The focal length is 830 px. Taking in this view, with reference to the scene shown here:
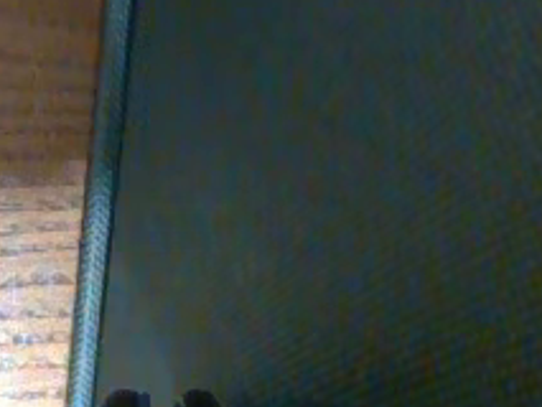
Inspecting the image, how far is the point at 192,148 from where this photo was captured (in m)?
0.09

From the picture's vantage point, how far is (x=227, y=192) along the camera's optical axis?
3.38 inches

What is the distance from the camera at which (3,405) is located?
12.4 centimetres

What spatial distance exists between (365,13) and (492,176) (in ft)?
0.06

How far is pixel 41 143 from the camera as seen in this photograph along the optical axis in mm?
113

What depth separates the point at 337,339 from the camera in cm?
7.3

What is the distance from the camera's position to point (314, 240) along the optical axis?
0.07m

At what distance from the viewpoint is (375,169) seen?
67mm

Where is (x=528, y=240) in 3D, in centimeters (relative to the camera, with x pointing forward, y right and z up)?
(5.6, 1.6, -0.2)

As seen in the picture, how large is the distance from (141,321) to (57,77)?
0.04m

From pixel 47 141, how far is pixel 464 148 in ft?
0.23

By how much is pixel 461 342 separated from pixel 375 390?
0.035 ft

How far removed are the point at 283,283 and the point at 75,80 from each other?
5.0cm

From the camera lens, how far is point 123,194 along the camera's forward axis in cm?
10.7

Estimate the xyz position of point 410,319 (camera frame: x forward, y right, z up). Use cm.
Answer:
(6.5, 1.0, -0.9)

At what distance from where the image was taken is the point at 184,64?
0.09 metres

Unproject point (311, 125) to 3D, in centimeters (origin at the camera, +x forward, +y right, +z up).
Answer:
(7.3, 0.3, 0.7)
